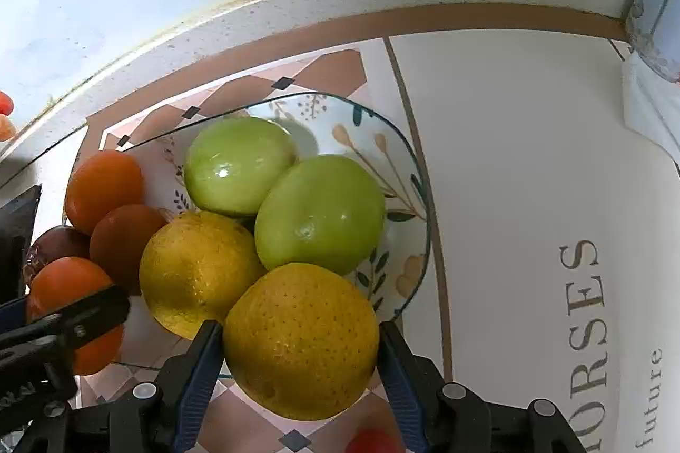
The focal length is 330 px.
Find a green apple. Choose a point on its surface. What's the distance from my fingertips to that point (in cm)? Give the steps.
Where the fingertips would meet: pixel (301, 333), depth ≈ 12.9 cm
Green apple: pixel (322, 215), depth ≈ 12.7 cm
Ahead = object depth - fingertip depth = 12.7 - 12.9 = -0.2 cm
Right of the fingertips ≈ 0.8 cm
Down from the fingertips ≈ -4.7 cm
Total distance = sqrt(ahead^2 + right^2 + down^2) = sqrt((-0.2)^2 + 0.8^2 + (-4.7)^2) = 4.8 cm
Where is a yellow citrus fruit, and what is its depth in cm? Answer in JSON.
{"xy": [301, 336], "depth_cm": 9.2}
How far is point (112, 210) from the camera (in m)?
0.170
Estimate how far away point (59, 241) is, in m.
0.174
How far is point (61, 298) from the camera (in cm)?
12.7
